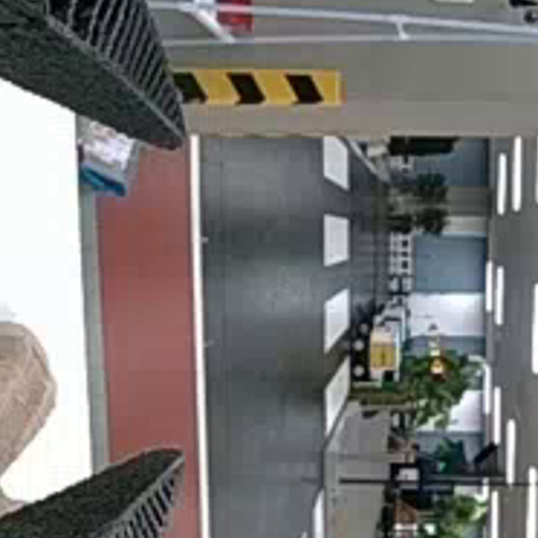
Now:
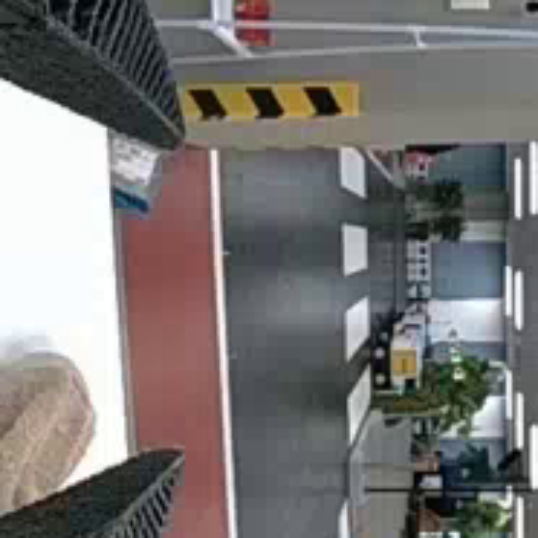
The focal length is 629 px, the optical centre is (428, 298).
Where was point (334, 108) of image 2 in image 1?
[315, 96]
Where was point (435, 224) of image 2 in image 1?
[418, 217]
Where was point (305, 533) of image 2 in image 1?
[279, 522]
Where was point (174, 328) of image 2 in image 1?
[150, 313]
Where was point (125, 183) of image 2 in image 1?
[102, 165]
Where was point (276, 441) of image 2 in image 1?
[251, 430]
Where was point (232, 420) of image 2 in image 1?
[207, 408]
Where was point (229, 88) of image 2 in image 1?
[210, 72]
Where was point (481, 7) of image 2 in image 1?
out of view
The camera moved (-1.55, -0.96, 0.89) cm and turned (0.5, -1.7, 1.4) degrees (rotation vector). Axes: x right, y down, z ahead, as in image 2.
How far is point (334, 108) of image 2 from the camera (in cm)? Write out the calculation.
In image 1: (315, 96)
Lens distortion: small
Corrected for the turn = (315, 96) rotated by (-0.5, 1.7, -1.4) degrees = (330, 106)
Parallax in x = 330 − 334 = -4 px, too small to triangulate
Depth by eye ≈ 203.1 cm
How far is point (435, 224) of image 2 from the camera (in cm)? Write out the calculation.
In image 1: (418, 217)
Lens distortion: small
Corrected for the turn = (418, 217) rotated by (-0.5, 1.7, -1.4) degrees = (435, 223)
Parallax in y = 223 − 224 = -1 px, too small to triangulate
Depth by eye ≈ 1079.1 cm
